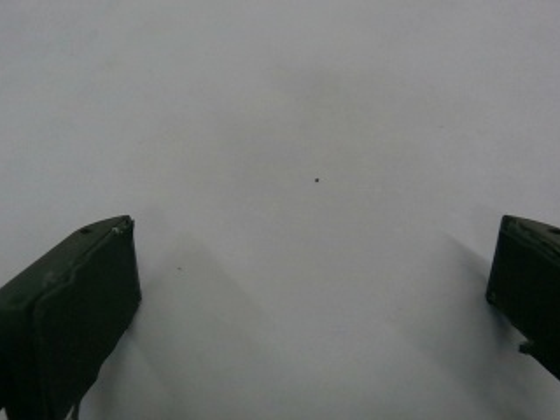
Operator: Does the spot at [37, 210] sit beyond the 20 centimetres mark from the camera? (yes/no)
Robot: No.
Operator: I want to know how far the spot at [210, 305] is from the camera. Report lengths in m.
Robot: About 0.097 metres.
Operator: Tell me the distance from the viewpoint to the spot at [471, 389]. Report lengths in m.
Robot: About 0.089 metres.
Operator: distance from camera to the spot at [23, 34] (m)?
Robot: About 0.141 metres.
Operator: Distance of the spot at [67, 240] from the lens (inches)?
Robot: About 2.9 inches.
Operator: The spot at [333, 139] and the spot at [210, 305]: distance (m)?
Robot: About 0.062 metres.
